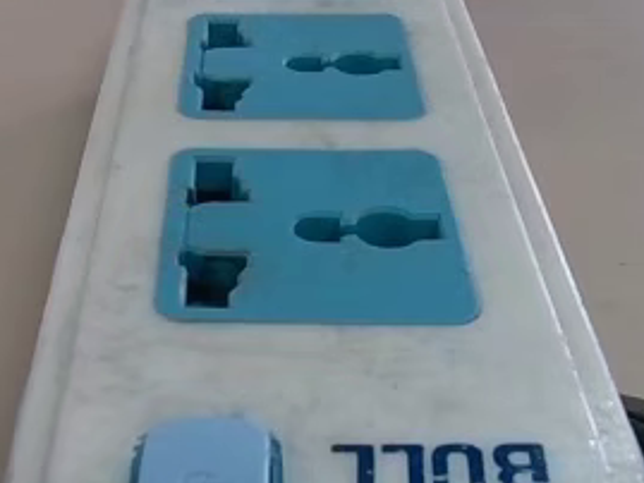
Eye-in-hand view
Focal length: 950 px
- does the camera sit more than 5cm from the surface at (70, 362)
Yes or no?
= Yes
